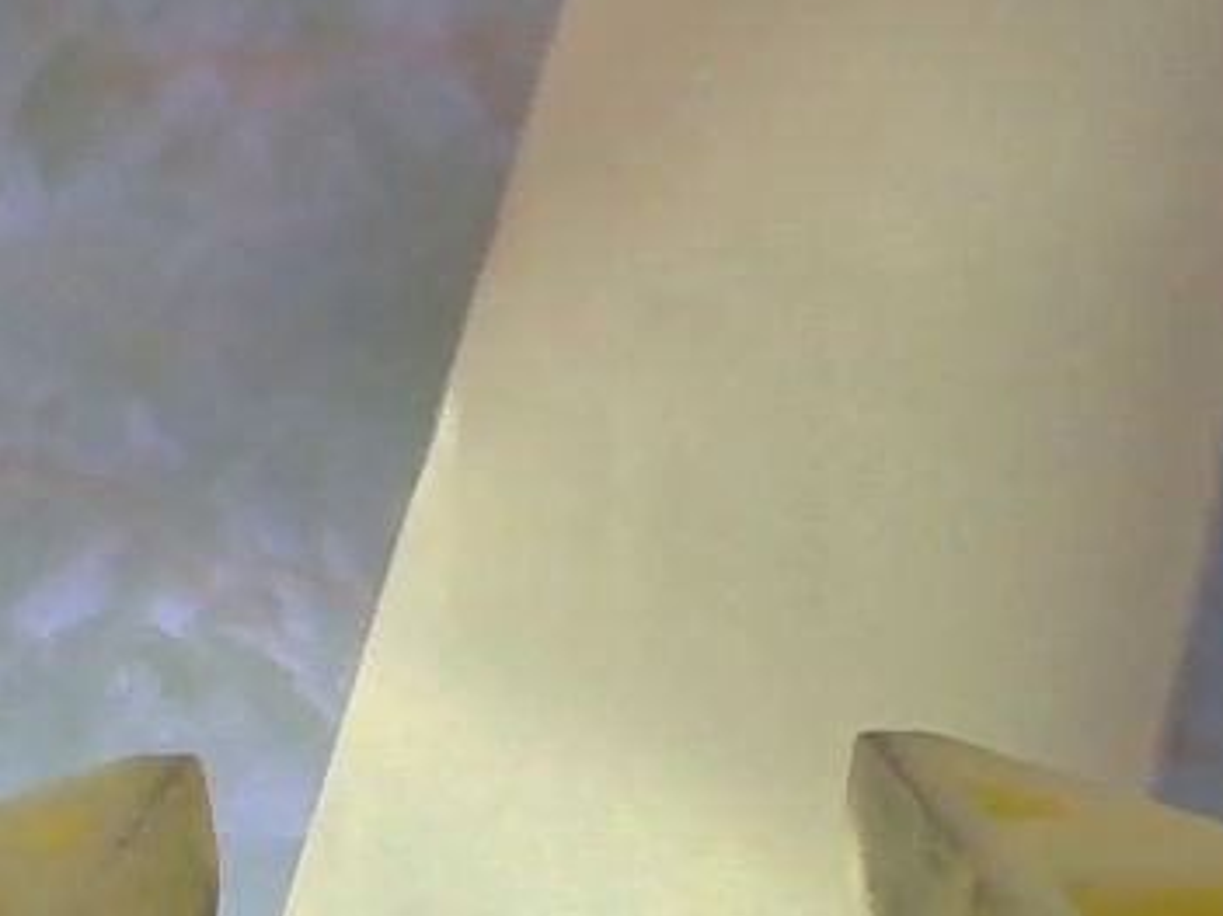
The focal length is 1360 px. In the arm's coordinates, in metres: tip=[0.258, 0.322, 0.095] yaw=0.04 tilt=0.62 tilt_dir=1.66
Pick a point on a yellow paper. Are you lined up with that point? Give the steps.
Yellow paper: pixel (848, 388)
Going straight down, the gripper lands at: (552, 679)
Gap right in the image ≈ 0.040 m
Gap up in the image ≈ 0.036 m
Image right, in the arm's axes = (cos(yaw), sin(yaw)) = (cos(0.04), sin(0.04)) = (0.999, 0.040)
Image up, in the arm's axes = (-sin(yaw), cos(yaw)) = (-0.040, 0.999)
Move = gap right × image right + gap up × image up = 0.040 × (0.999, 0.040) + 0.036 × (-0.040, 0.999) = (0.039, 0.038) m
Goal = tip + move = (0.258, 0.322) + (0.039, 0.038) = (0.297, 0.360) m
Distance to move = √(0.039² + 0.038²) = 0.054 m
Lined up (within 0.02 m)? 0.054 ≥ 0.02, so no
